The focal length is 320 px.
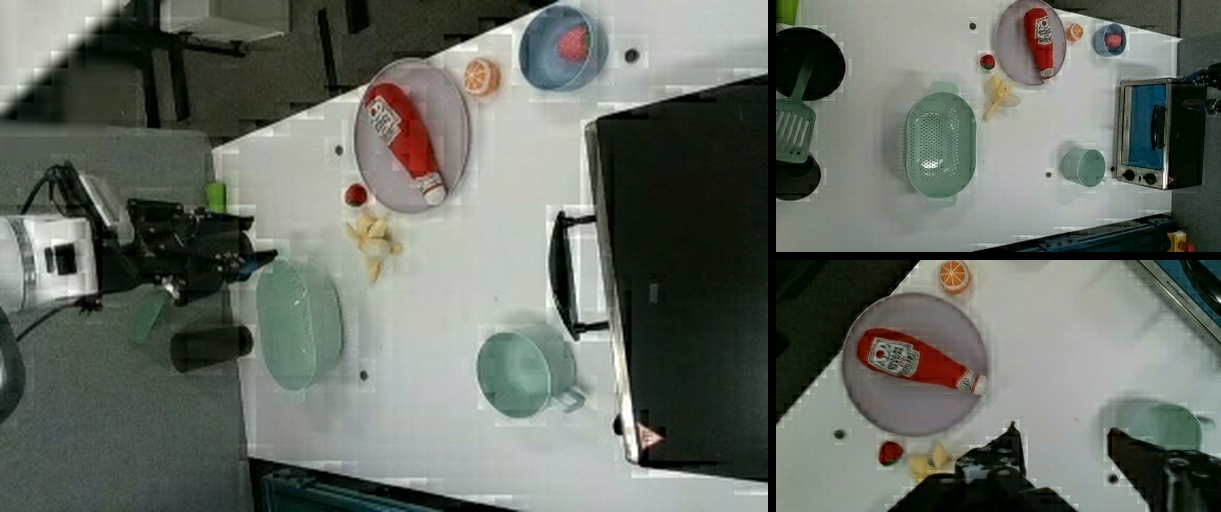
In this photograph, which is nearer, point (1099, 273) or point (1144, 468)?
point (1144, 468)

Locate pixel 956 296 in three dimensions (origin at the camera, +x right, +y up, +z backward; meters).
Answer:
(-0.078, 0.145, -0.550)

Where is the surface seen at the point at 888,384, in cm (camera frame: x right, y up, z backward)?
(-19.6, -0.4, -55.6)

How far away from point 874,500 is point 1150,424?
49.4cm

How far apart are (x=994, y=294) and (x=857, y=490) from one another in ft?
1.35

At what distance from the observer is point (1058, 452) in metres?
0.56

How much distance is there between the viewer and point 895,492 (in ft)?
1.84

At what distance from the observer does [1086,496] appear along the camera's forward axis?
55.5cm

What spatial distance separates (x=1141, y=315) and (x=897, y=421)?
45.8 cm

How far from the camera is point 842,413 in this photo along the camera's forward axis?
21.96 inches

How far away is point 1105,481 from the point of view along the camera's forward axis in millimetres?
556

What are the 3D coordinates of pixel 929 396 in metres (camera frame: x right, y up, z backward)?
(-0.127, -0.024, -0.559)

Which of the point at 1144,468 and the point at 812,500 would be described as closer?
the point at 1144,468

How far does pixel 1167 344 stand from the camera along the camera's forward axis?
561 mm

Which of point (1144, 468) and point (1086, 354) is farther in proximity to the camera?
point (1086, 354)

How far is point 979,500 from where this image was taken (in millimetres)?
103

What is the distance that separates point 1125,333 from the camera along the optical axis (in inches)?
22.04

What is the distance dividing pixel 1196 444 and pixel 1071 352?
0.834 feet

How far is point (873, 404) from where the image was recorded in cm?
54.9

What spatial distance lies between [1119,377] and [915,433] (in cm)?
36.3

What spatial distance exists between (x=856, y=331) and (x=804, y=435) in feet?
0.67
